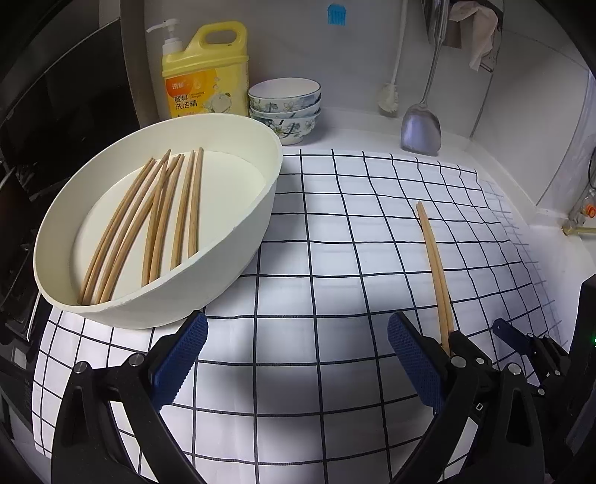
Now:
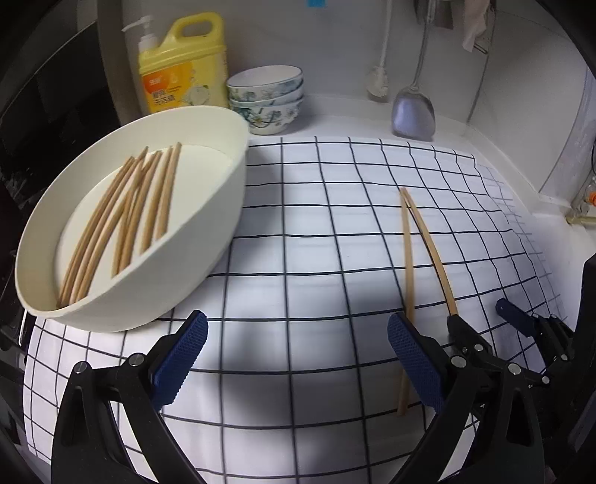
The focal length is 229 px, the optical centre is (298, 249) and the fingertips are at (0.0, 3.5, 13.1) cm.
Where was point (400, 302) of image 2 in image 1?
[411, 302]
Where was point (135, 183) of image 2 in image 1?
[161, 184]
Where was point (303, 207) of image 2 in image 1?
[324, 216]
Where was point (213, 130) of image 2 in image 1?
[238, 138]
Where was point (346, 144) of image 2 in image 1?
[361, 158]
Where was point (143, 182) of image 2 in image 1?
[168, 183]
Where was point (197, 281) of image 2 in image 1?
[230, 281]
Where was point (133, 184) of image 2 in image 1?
[159, 185]
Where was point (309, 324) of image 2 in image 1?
[334, 321]
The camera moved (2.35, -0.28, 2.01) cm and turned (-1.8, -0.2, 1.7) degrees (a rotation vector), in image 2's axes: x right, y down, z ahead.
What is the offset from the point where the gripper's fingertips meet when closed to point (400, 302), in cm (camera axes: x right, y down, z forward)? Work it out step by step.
In image 1: (411, 302)
Lens distortion: too large to triangulate
Depth ≈ 17.0 cm
Right of the camera ≈ 8.3 cm
Down from the camera ≈ 4.3 cm
From the fingertips = (right, down, depth) - fingertips = (8.3, 4.3, 17.0) - (0.0, 3.5, 13.1) = (8.3, 0.8, 3.9) cm
Is that point where the fingertips would close? no
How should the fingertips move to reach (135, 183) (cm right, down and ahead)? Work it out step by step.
In image 1: (161, 184)
Lens distortion: too large to triangulate
Depth ≈ 21.4 cm
Right of the camera ≈ -19.3 cm
Down from the camera ≈ -7.8 cm
From the fingertips = (right, down, depth) - fingertips = (-19.3, -7.8, 21.4) - (0.0, 3.5, 13.1) = (-19.3, -11.3, 8.3) cm
Is that point where the fingertips would close? no
